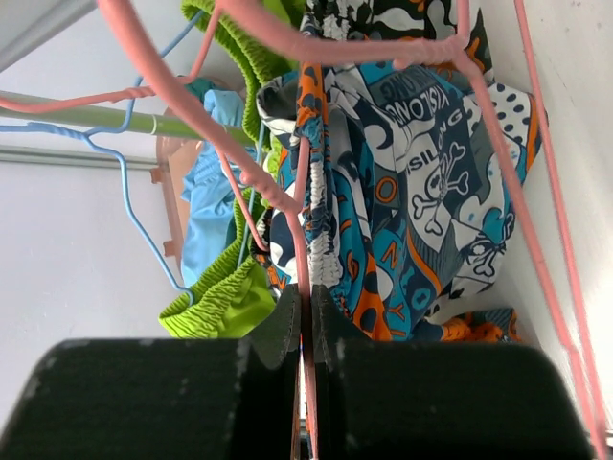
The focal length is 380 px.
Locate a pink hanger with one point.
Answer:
(292,205)

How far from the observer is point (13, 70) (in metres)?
0.599

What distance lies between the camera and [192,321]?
34.0 cm

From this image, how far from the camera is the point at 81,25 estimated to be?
0.545 m

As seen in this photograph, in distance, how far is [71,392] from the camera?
0.116ft

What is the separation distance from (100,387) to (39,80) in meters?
0.804

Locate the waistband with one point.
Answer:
[317,115]

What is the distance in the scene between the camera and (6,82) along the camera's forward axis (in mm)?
621

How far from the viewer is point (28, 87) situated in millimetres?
648

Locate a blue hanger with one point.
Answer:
(127, 204)

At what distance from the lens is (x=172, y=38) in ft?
1.995

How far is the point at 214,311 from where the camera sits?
0.343 meters

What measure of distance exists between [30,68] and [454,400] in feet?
2.609

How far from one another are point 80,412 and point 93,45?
72.0 centimetres

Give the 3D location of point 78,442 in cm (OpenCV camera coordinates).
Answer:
(-2.1, 1.9, 3.3)

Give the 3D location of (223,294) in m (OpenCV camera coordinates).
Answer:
(-0.078, 0.059, 0.347)

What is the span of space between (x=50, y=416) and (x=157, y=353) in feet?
0.035
